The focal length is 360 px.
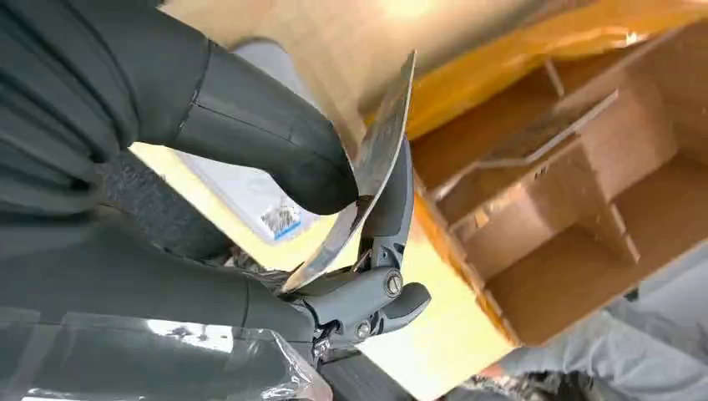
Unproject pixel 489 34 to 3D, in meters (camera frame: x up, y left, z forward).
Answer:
(0.123, -0.099, 0.262)

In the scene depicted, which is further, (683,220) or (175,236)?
(175,236)

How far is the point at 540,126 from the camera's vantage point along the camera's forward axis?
208mm

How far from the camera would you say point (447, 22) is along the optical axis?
24.8cm

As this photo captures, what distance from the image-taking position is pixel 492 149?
0.701ft

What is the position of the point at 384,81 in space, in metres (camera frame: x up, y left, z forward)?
(0.086, -0.021, 0.256)

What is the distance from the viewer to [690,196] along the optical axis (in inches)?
10.20

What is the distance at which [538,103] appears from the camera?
8.54 inches

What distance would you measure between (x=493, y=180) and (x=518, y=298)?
0.333 feet

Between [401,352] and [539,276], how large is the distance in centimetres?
25.3

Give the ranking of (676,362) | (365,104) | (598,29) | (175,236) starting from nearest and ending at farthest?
1. (598,29)
2. (365,104)
3. (676,362)
4. (175,236)

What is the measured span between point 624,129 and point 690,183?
2.40 inches

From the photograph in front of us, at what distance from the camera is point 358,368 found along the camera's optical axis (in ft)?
2.650

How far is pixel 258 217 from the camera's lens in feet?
0.807

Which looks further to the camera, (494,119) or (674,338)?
(674,338)

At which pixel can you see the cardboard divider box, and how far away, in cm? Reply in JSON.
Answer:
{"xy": [584, 185], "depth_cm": 24.1}

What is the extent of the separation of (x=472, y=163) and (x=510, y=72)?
5.6 cm

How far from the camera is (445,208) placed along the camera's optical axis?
234 millimetres

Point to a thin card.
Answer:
[379, 146]
